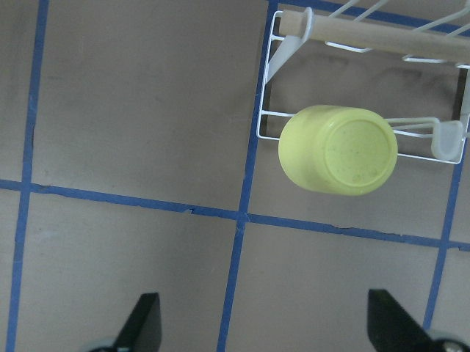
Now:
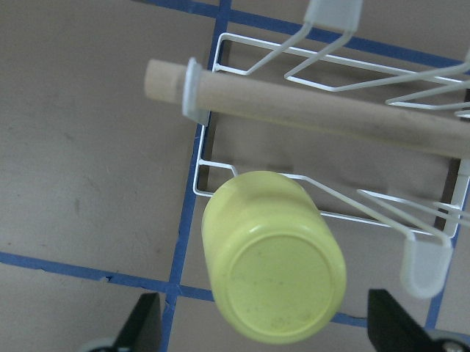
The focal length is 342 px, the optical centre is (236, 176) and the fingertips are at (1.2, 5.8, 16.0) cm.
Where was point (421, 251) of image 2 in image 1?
[443, 130]
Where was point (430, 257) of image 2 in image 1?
[450, 134]
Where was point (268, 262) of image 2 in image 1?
[349, 138]
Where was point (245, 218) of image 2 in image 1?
[331, 114]
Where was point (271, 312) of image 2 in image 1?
[352, 171]
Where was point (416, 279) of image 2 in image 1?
[441, 148]
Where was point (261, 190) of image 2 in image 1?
[332, 106]
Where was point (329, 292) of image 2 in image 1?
[388, 156]
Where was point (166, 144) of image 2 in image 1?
[233, 101]
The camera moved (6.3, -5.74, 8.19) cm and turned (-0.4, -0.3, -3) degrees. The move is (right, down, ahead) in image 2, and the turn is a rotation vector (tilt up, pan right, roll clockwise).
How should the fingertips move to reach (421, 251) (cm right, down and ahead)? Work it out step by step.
Same point in image 1: (443, 130)
Lens distortion: small
Corrected for the turn = (443, 130) rotated by (0.4, 0.3, 3) degrees = (448, 138)
Parallax in y = 138 − 251 = -113 px
Pixels from centre = 138 − 176 = -38 px
Depth = (focal length × move down − pixels from centre × move ahead) / parallax = (342 × (-5.74) − (-38) × 8.19) / (-113) = (-1963.08 − (-311.22)) / (-113) = -1651.86 / (-113) = 14.6 cm
Right of the camera = (x − centre x) × depth / focal length = (421 − 236) × 14.6 / 342 = 7.9 cm
Down from the camera = (y − centre y) × depth / focal length = (251 − 176) × 14.6 / 342 = 3.2 cm
Offset = (right, down, depth) − fingertips = (7.9, 3.2, 14.6) − (1.2, 5.8, 16.0) = (6.7, -2.6, -1.4) cm
Is that point where the fingertips would close? no
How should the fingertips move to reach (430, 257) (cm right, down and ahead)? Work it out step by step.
Same point in image 1: (450, 134)
Lens distortion: small
Corrected for the turn = (450, 134) rotated by (0.4, 0.3, 3) degrees = (455, 143)
Parallax in y = 143 − 257 = -114 px
Pixels from centre = 143 − 176 = -33 px
Depth = (focal length × move down − pixels from centre × move ahead) / parallax = (342 × (-5.74) − (-33) × 8.19) / (-114) = (-1963.08 − (-270.27)) / (-114) = -1692.81 / (-114) = 14.8 cm
Right of the camera = (x − centre x) × depth / focal length = (430 − 236) × 14.8 / 342 = 8.4 cm
Down from the camera = (y − centre y) × depth / focal length = (257 − 176) × 14.8 / 342 = 3.5 cm
Offset = (right, down, depth) − fingertips = (8.4, 3.5, 14.8) − (1.2, 5.8, 16.0) = (7.2, -2.3, -1.2) cm
Is that point where the fingertips would close? no
